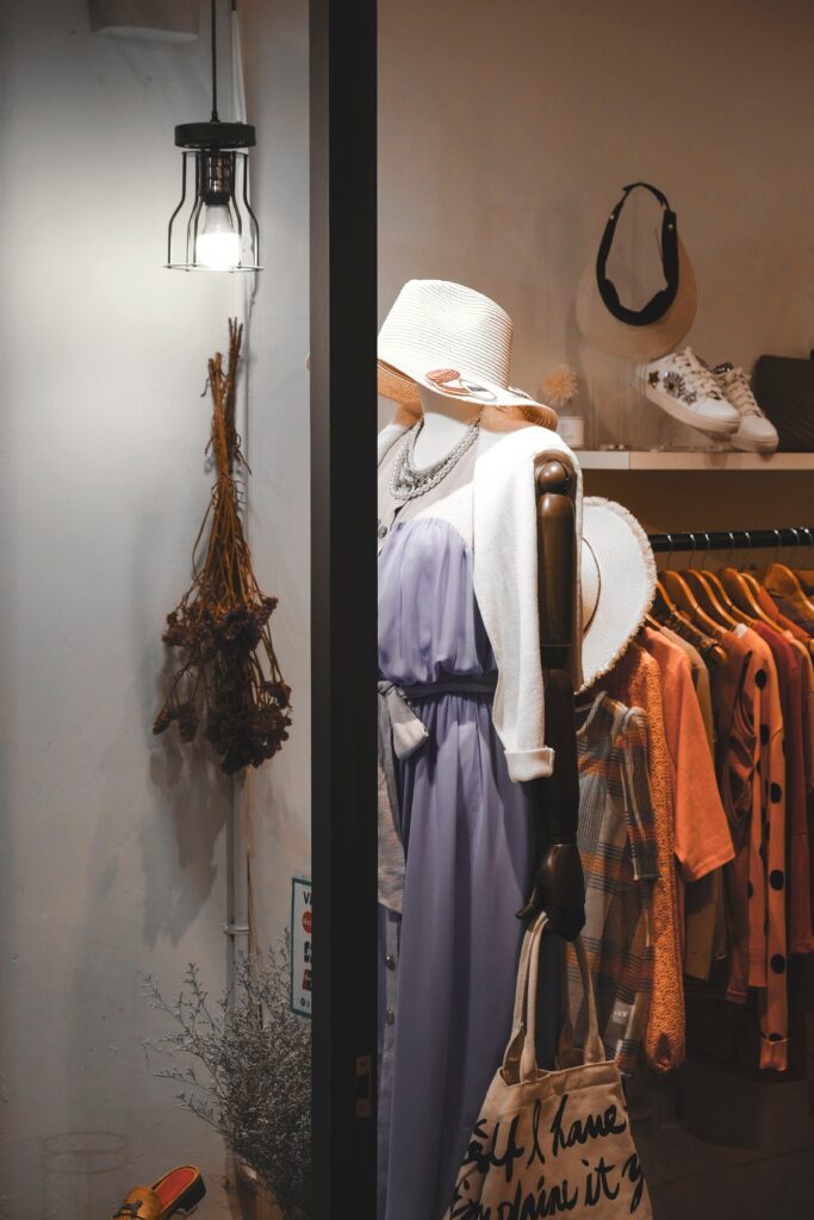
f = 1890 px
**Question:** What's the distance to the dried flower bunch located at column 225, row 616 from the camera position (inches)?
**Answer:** 79.6 inches.

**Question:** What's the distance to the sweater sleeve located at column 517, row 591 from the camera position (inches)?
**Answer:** 110.3 inches.

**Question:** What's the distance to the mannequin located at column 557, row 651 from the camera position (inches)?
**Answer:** 110.5 inches.

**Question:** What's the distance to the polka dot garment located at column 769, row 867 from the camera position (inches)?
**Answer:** 136.4 inches.

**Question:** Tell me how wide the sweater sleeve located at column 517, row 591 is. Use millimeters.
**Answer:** 153 millimeters.

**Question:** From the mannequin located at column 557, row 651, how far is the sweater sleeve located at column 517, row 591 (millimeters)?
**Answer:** 106 millimeters.

